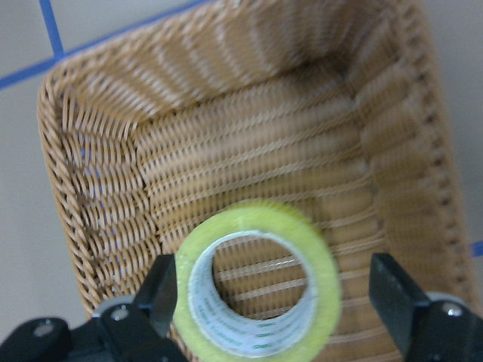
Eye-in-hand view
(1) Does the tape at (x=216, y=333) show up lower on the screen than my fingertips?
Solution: yes
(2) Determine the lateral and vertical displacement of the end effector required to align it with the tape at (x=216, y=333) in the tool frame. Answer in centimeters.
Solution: left by 3.4 / down by 8.2
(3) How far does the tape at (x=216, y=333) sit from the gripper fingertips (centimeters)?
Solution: 11.0
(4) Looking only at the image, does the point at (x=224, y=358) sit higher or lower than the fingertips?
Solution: lower
